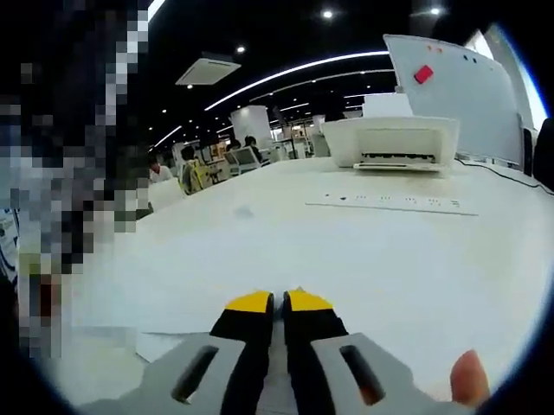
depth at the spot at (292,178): 50.0 cm.
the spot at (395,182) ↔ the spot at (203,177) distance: 254.1 cm.
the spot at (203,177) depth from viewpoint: 245.5 cm.
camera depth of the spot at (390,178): 34.8 cm.
